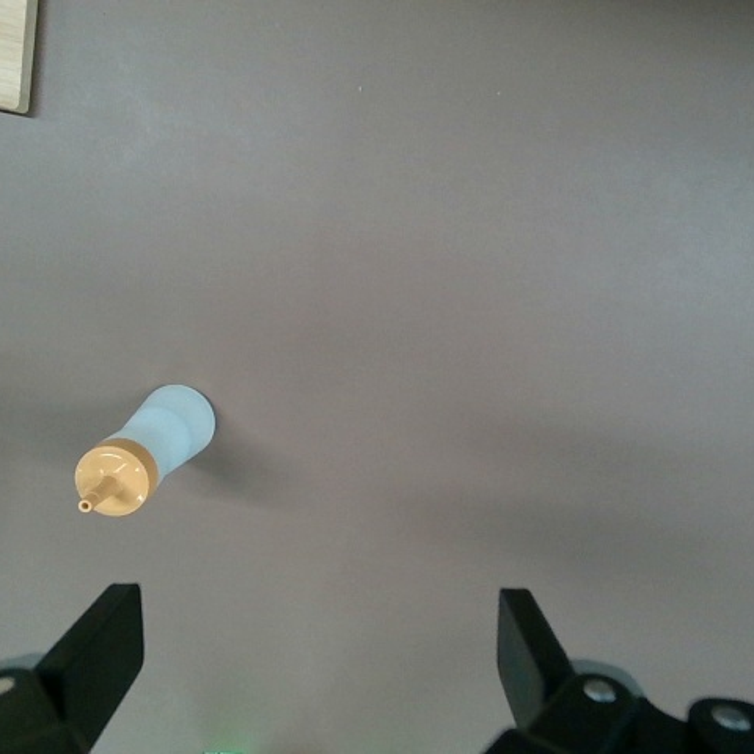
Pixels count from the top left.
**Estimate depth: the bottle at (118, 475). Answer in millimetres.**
422 millimetres.

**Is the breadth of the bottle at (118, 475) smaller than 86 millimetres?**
Yes.

